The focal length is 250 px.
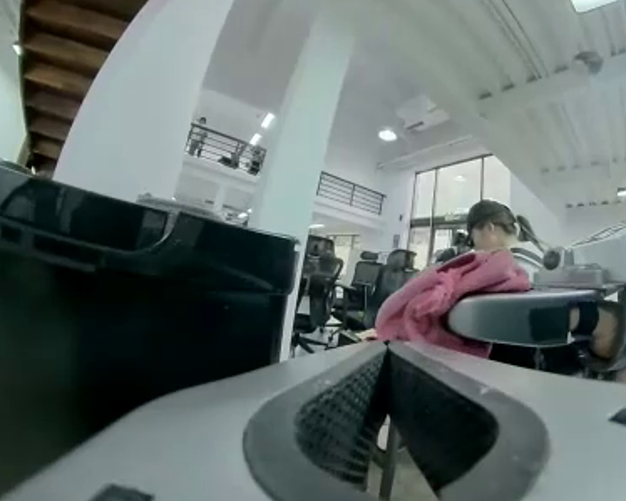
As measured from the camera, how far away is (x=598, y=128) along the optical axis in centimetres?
136.0

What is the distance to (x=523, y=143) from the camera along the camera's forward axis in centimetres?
215.4

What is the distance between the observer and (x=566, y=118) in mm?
1495

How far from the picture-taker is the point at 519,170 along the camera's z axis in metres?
2.374

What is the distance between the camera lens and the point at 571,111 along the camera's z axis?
138.0 centimetres

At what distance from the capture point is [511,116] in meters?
1.796

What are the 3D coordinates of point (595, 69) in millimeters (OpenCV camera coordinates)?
(1648, -1088, 672)

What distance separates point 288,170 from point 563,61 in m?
2.242

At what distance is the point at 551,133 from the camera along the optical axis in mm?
1793

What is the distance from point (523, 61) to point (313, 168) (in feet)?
6.383

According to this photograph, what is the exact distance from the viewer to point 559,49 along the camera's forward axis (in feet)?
3.002

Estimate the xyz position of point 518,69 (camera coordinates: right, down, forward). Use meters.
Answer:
(1.598, -1.478, 1.291)

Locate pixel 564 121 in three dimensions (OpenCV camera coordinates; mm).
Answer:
(2511, -1293, 1544)

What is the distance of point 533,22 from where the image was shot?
855mm

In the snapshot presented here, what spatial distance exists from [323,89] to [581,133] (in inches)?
114.03

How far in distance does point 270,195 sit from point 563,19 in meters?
2.172
